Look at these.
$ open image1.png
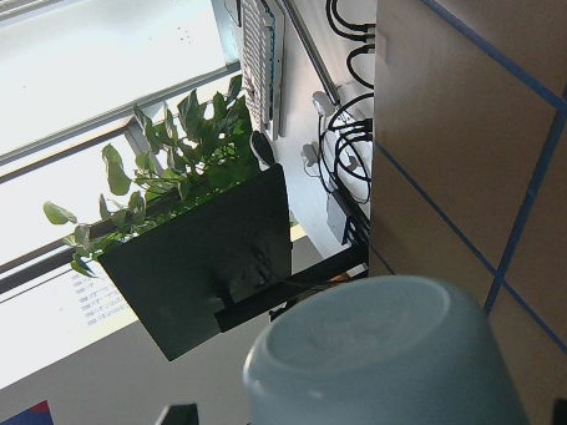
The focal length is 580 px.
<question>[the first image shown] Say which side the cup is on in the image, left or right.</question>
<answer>right</answer>
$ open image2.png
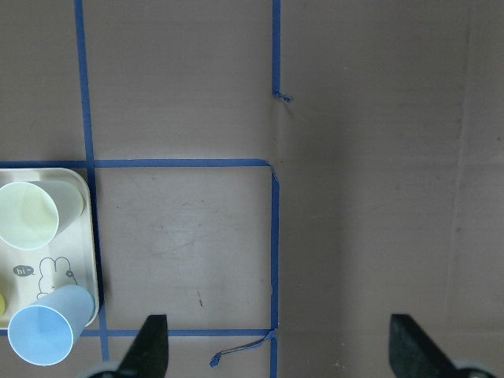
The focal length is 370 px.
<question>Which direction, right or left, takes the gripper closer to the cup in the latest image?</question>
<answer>left</answer>
